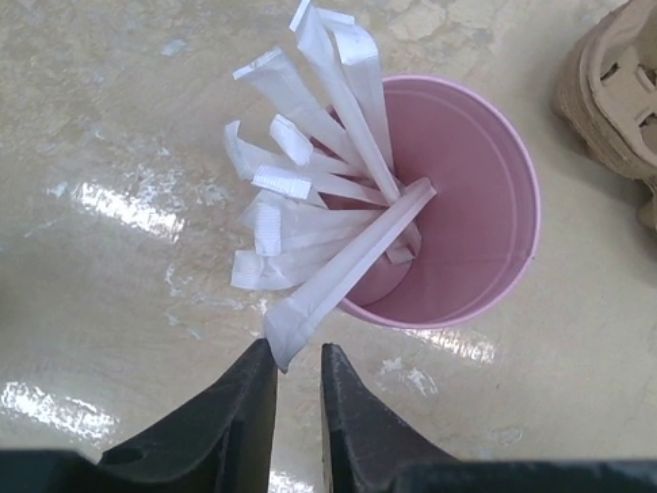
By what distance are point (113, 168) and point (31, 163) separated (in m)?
0.049

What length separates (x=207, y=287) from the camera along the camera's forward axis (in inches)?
13.65

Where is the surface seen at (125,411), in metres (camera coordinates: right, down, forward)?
(-0.130, 0.105, 0.332)

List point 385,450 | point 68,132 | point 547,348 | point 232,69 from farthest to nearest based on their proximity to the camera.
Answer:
point 547,348, point 232,69, point 68,132, point 385,450

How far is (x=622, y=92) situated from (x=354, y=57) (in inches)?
11.42

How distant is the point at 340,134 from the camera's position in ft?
0.669

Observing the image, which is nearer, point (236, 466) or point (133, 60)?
point (236, 466)

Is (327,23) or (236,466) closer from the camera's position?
(236,466)

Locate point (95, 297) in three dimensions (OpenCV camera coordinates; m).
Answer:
(-0.149, 0.032, 0.334)

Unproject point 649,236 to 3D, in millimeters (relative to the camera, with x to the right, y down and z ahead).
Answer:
(250, -8, 409)

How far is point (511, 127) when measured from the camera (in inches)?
8.81

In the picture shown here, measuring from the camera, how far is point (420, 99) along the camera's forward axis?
0.240 metres

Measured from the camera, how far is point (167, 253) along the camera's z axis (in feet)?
1.126

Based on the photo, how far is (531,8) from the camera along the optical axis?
15.86 inches

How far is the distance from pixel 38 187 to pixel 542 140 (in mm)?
352

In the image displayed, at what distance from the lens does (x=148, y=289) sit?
0.340 metres

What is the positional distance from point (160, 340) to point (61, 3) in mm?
226

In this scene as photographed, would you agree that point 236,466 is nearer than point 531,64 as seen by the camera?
Yes

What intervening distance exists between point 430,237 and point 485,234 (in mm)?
80

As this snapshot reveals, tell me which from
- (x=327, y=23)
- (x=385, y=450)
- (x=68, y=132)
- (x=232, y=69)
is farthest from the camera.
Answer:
(x=232, y=69)

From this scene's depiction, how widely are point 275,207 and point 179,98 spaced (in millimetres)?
234

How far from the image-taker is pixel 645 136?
0.368m

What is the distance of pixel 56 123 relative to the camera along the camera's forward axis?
1.102ft
